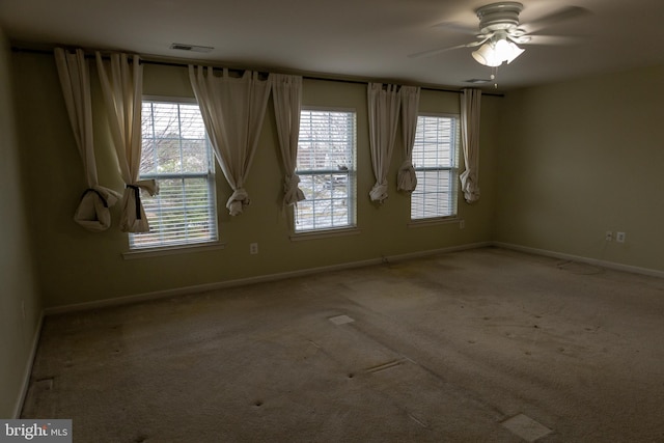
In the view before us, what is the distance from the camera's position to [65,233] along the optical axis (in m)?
3.76

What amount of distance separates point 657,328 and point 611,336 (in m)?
0.49

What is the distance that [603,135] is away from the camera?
512 centimetres

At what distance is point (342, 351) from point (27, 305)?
228 cm

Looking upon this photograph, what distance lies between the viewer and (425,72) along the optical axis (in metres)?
4.78

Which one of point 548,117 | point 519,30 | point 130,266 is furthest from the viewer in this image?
point 548,117

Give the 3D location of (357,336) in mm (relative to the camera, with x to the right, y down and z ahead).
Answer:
(199, 900, 3256)

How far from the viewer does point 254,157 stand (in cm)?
455

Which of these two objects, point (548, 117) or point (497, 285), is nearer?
point (497, 285)

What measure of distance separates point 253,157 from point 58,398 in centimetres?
279

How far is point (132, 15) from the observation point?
281 cm

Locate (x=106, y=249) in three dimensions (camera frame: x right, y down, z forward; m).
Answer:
(-2.13, 0.26, 3.93)

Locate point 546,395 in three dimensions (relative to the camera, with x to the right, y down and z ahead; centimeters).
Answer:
(124, 101, 241)

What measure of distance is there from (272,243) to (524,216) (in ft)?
12.5

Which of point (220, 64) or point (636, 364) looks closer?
point (636, 364)

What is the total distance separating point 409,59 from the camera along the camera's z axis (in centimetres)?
415

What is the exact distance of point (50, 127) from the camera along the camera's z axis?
362 cm

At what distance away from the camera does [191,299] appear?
4.18 meters

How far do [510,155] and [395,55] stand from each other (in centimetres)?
314

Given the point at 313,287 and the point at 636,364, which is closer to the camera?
the point at 636,364

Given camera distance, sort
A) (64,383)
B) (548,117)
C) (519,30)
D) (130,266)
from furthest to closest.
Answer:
(548,117)
(130,266)
(519,30)
(64,383)

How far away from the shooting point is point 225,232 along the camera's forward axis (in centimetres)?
449

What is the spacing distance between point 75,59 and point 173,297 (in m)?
2.33
